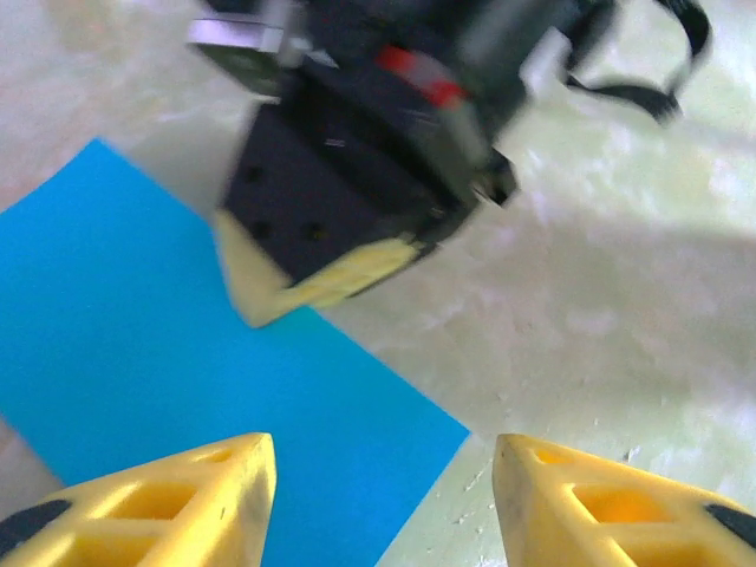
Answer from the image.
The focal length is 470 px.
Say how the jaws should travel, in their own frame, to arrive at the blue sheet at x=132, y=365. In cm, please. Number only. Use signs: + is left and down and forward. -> [9.3, 3.7, 6.3]
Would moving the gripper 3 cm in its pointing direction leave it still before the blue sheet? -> Yes
